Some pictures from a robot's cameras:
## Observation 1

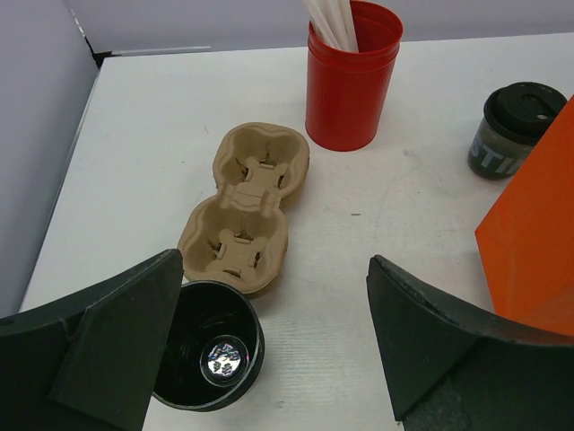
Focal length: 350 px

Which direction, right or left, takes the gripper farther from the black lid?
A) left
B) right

A)

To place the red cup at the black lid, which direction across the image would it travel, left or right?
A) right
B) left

A)

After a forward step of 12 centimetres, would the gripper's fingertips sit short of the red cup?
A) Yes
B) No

A)

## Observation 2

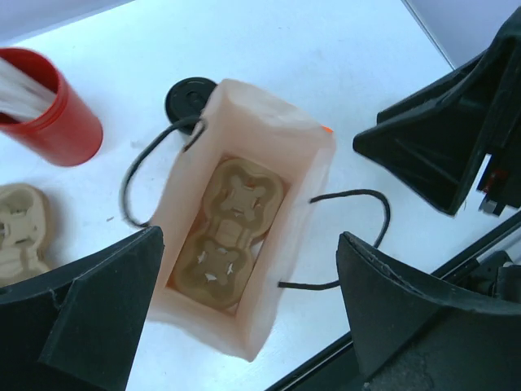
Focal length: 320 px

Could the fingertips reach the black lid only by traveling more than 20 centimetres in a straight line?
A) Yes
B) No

A)

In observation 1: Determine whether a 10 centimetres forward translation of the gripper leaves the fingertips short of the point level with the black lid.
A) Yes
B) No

A)

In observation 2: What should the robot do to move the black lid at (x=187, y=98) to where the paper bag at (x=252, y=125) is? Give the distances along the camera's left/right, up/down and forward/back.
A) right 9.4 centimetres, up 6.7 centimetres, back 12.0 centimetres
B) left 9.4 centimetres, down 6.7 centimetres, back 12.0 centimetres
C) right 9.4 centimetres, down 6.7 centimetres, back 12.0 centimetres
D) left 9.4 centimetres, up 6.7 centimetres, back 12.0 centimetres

C)

